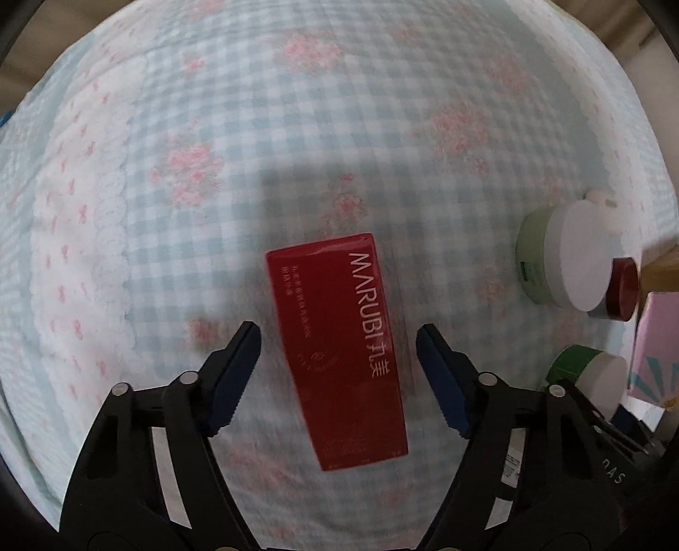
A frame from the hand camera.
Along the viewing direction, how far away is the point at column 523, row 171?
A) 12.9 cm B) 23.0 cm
A

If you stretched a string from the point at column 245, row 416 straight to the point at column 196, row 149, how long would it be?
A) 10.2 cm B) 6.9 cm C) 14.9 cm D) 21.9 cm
C

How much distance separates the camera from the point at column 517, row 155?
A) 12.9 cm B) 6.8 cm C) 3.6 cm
A

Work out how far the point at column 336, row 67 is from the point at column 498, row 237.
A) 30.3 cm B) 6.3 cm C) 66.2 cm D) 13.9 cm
D

